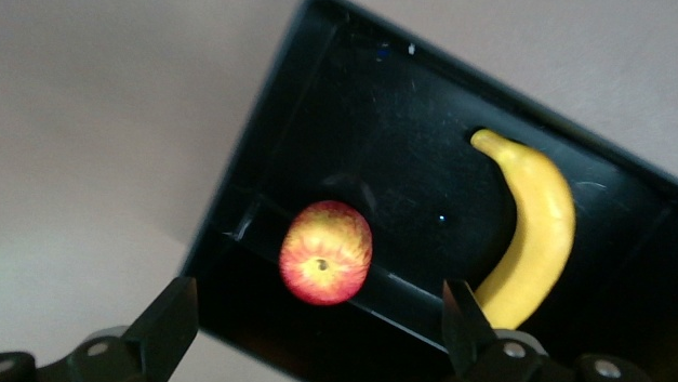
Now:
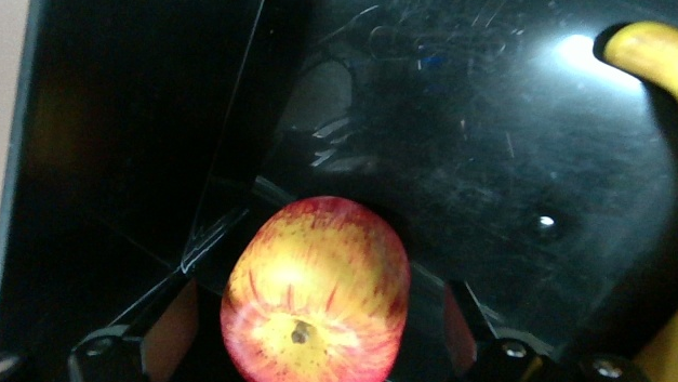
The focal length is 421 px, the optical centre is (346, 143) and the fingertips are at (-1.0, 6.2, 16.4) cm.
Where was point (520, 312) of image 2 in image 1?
[427, 263]
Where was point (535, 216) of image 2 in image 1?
[437, 215]
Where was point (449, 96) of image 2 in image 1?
[397, 153]
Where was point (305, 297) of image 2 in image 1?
[327, 248]
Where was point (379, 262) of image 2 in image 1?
[360, 234]
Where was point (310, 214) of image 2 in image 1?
[326, 210]
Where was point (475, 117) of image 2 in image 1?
[409, 164]
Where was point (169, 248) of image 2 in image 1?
[233, 225]
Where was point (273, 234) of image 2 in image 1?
[310, 219]
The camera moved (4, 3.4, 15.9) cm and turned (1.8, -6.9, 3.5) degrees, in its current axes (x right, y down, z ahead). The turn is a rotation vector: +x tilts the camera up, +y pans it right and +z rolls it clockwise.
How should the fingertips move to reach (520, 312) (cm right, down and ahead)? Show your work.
Match in image 1: (427, 263)
Lens distortion: small
Corrected for the turn = (427, 263) rotated by (-1.8, 6.9, -3.5) degrees = (490, 275)
Parallax in y = 275 - 312 = -37 px
Pixels from centre = 275 - 143 = 132 px
Depth = (focal length · move down - pixels from centre · move ahead) / parallax = (421 · 3.4 - 132 · 15.9) / (-37) = (1431.4 - 2098.8) / (-37) = -667.4 / (-37) = 18.0 cm
Right of the camera = (x - centre x) · depth / focal length = (520 - 346) · 18.0 / 421 = 7.4 cm
Down from the camera = (y - centre y) · depth / focal length = (312 - 143) · 18.0 / 421 = 7.2 cm
Offset = (right, down, depth) - fingertips = (7.4, 7.2, 18.0) - (-1.0, 6.2, 16.4) = (8.4, 1.0, 1.6) cm
Is that point where the fingertips would close? no
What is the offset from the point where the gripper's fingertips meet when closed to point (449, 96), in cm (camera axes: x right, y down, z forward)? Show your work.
Match in image 1: (397, 153)
Lens distortion: small
Corrected for the turn = (397, 153) rotated by (-1.8, 6.9, -3.5) degrees = (450, 162)
Parallax in y = 162 - 96 = 66 px
Pixels from centre = 162 - 143 = 19 px
Depth = (focal length · move down - pixels from centre · move ahead) / parallax = (421 · 3.4 - 19 · 15.9) / 66 = (1431.4 - 302.1) / 66 = 1129.3 / 66 = 17.1 cm
Right of the camera = (x - centre x) · depth / focal length = (449 - 346) · 17.1 / 421 = 4.2 cm
Down from the camera = (y - centre y) · depth / focal length = (96 - 143) · 17.1 / 421 = -1.9 cm
Offset = (right, down, depth) - fingertips = (4.2, -1.9, 17.1) - (-1.0, 6.2, 16.4) = (5.2, -8.1, 0.7) cm
Is that point where the fingertips would close? no
